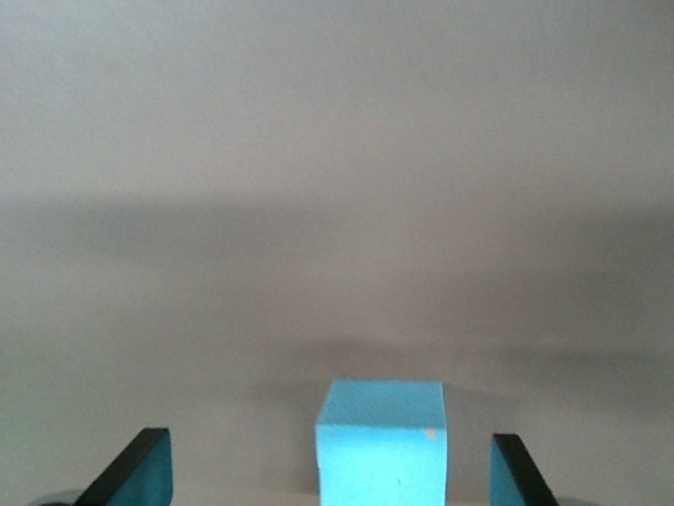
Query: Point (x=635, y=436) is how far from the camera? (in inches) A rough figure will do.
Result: 11
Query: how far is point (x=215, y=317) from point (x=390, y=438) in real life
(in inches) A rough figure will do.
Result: 5
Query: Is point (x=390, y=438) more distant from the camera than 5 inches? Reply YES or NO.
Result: YES.
